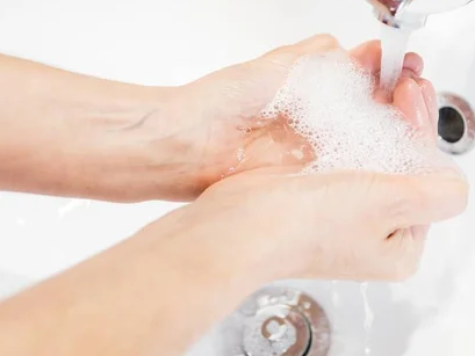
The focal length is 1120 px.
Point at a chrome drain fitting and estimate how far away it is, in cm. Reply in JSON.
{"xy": [456, 124], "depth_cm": 59.1}
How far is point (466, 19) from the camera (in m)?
0.592
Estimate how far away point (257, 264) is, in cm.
45.9
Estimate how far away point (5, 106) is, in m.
0.519
